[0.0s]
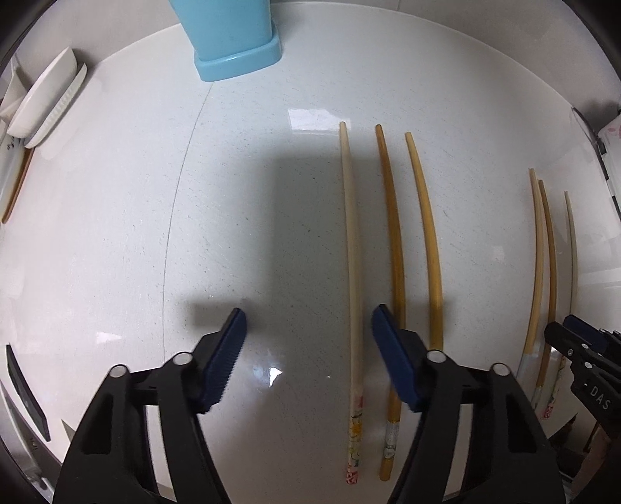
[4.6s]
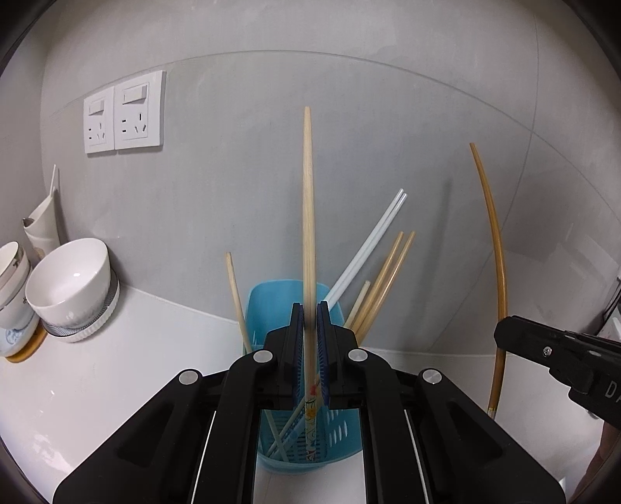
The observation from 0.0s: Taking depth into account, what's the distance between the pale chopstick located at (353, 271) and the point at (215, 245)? Around 3.1 inches, point to point.
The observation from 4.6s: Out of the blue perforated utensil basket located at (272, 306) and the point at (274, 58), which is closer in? Closer: the point at (274, 58)
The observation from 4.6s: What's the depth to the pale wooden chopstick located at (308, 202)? 5.3 inches or so.
